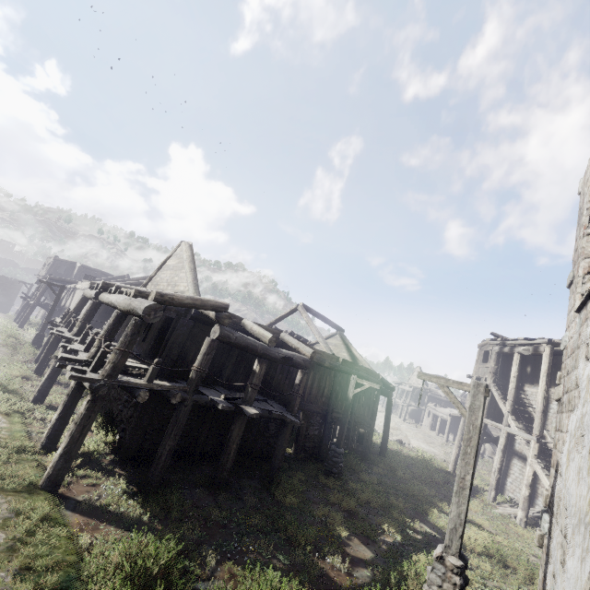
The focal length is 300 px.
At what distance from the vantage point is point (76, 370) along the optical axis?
8.47m

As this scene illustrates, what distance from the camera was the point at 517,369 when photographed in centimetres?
1878

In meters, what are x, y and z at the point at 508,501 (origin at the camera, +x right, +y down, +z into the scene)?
(12.72, 12.28, 17.58)

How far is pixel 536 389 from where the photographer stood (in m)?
19.5

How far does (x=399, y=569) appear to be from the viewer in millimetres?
7758

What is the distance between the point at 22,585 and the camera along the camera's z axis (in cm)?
434

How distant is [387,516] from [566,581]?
8456 millimetres

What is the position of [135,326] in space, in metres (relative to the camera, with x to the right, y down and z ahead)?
(-4.47, 0.89, 8.30)

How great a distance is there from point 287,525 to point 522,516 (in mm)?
14540

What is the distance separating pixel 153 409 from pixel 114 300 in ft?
13.9

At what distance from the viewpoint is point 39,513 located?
5895 millimetres

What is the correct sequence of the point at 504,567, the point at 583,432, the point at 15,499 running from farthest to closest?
the point at 504,567 → the point at 15,499 → the point at 583,432

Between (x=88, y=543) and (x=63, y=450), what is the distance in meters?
2.29

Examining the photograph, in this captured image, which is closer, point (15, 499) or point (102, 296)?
point (15, 499)

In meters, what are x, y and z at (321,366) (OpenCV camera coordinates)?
(1.46, 3.98, 16.44)

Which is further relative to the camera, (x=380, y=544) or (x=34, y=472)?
(x=380, y=544)

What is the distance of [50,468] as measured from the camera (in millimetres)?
7078

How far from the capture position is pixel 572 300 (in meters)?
7.38

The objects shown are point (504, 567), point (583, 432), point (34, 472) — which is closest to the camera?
point (583, 432)

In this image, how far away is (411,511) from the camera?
42.0ft

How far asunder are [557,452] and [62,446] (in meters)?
11.5

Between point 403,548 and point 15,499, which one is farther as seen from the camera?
point 403,548

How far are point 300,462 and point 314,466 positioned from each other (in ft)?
2.26
